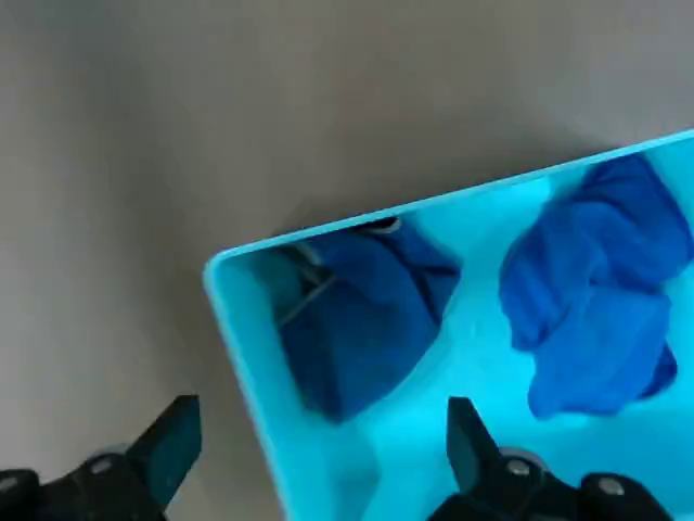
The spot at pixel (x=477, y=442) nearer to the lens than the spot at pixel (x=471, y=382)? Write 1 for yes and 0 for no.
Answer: 1
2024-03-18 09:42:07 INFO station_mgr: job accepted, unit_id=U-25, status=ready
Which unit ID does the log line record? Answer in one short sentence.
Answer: The unit ID is U-25.
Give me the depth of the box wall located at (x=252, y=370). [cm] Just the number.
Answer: 23.5
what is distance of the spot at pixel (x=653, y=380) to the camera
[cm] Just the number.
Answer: 31.0
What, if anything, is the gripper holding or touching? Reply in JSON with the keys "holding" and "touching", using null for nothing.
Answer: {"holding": null, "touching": null}
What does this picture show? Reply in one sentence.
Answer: A robot gripper's two black fingers are open near a bright blue bin with two crumpled blue cloths inside.
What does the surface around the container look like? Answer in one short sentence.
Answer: It is a plain, smooth, greyish-brown surface.
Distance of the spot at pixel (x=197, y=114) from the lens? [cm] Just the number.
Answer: 30.0
